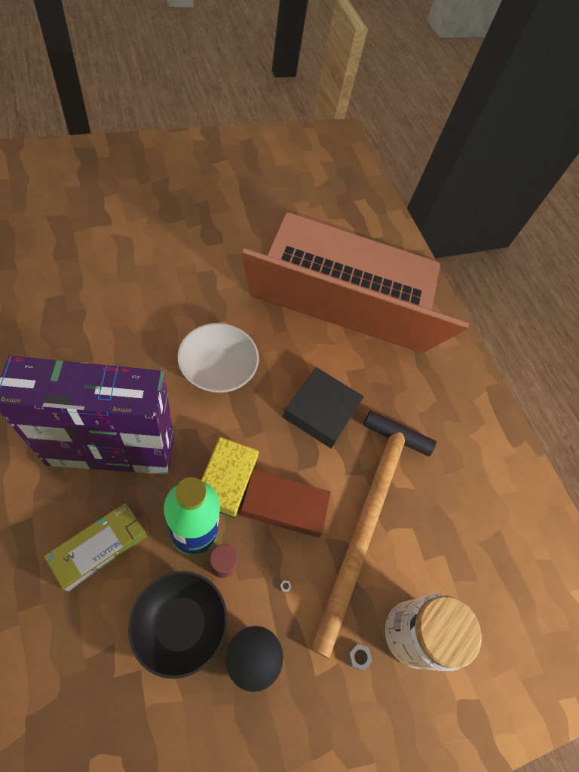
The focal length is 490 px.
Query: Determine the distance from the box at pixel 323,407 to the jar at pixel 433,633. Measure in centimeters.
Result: 33.1 cm.
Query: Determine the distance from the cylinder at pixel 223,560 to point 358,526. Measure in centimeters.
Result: 19.1 cm.
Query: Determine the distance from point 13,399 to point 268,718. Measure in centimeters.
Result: 45.8 cm.
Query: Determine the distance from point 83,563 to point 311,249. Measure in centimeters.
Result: 63.7 cm.
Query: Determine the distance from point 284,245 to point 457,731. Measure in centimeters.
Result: 77.6 cm.
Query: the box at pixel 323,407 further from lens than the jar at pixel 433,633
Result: Yes.
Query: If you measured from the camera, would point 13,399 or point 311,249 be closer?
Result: Point 13,399.
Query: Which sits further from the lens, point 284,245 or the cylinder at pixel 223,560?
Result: Point 284,245.
